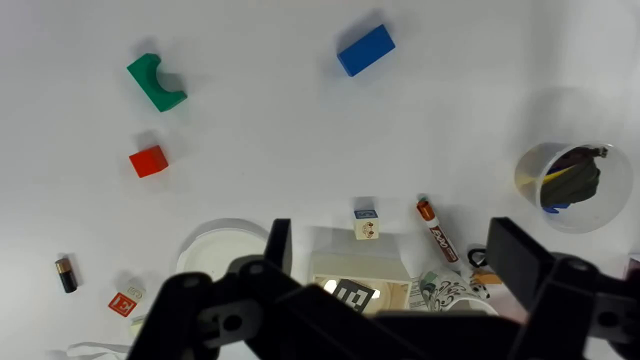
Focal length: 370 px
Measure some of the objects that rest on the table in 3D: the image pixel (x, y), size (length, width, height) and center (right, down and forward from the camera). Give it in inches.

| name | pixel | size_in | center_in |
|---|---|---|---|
| green arch block | [143, 70] | [2.5, 1.2, 1.4] | [-7.5, -4.6, 17.3] |
| red cube | [151, 160] | [1.2, 1.2, 1.2] | [-8.5, -1.0, 18.4] |
| clear plastic container | [614, 188] | [4.6, 4.4, 2.6] | [12.7, 0.1, 18.7] |
| orange expo marker | [423, 207] | [4.0, 0.7, 0.8] | [6.4, 2.8, 20.2] |
| black battery | [67, 278] | [1.9, 0.7, 0.6] | [-13.9, 5.2, 20.4] |

